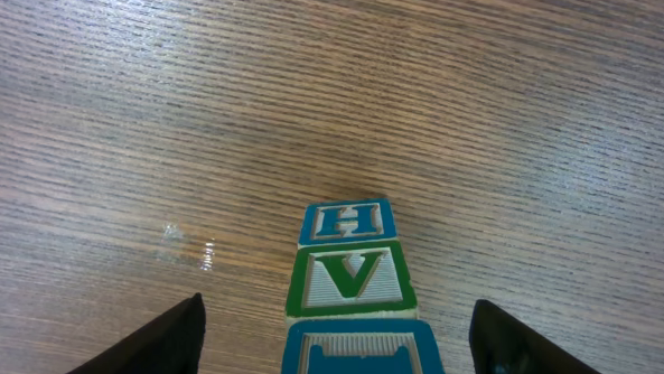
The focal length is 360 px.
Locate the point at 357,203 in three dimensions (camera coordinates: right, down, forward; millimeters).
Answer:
(9, 6, 127)

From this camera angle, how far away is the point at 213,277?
147 millimetres

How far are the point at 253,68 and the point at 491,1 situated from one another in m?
0.077

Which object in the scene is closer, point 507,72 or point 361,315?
point 361,315

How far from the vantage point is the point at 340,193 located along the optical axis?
13.3cm

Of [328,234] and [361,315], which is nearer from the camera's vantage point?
[361,315]

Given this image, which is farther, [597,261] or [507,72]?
[597,261]

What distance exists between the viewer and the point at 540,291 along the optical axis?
14.8 cm

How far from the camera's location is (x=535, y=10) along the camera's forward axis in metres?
0.109

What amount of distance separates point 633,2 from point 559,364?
4.41 inches

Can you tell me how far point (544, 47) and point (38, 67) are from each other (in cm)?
16.3

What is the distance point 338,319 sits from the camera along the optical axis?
0.263 feet

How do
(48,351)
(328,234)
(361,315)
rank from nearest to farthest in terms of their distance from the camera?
(361,315) < (328,234) < (48,351)

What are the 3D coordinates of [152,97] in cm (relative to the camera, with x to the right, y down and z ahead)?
(-6.0, -3.0, 12.1)

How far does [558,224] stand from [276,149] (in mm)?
109

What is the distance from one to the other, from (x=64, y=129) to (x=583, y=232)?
193 millimetres

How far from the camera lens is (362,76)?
117 millimetres

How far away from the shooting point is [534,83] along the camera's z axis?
117mm

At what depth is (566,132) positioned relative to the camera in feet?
0.404

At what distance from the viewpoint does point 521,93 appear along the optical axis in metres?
0.119

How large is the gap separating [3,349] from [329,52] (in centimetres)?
19.1

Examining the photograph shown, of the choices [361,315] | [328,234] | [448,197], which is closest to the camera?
[361,315]

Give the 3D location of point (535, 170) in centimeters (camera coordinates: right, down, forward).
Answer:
(7.3, -0.6, 12.9)
